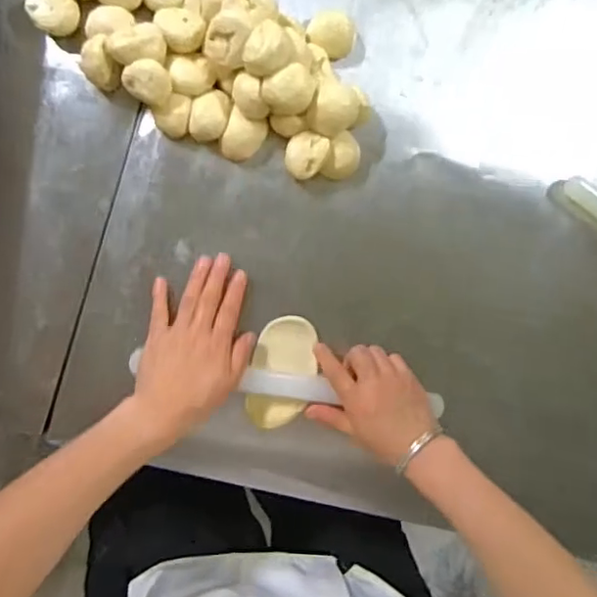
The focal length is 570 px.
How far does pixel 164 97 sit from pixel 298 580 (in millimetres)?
497

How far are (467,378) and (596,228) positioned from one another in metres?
0.229

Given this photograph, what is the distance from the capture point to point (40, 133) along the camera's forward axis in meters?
0.597

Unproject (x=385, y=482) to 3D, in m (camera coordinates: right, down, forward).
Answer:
(0.097, 0.196, 0.615)

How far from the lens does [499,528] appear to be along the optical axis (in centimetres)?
44.9

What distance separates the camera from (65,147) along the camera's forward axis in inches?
23.63

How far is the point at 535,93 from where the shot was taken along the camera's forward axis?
62.5 centimetres

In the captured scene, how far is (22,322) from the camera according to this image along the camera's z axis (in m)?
0.601

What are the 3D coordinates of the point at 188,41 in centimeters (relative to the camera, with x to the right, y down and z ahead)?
(-10.4, -25.4, 57.0)

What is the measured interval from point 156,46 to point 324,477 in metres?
0.469

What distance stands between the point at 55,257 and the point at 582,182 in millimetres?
570

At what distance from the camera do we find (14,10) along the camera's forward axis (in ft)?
1.983

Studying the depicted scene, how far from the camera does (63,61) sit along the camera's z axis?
1.977 ft

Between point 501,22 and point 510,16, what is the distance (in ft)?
0.046

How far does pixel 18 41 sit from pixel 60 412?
380mm

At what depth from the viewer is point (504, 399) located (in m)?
0.616

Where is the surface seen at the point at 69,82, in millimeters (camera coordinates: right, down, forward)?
(-224, -219, 597)

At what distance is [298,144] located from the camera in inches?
22.90
